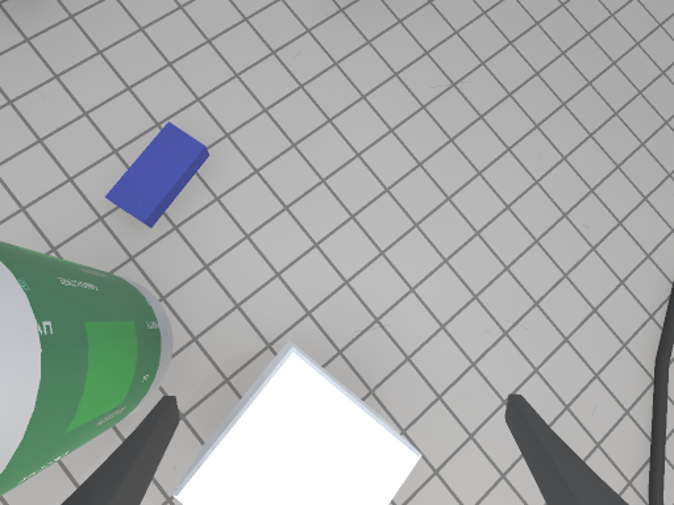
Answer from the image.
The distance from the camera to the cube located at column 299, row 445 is 4.0 inches.
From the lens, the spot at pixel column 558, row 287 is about 6.7 inches away.
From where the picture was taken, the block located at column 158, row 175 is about 5.8 inches away.
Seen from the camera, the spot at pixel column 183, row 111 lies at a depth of 6.3 inches.
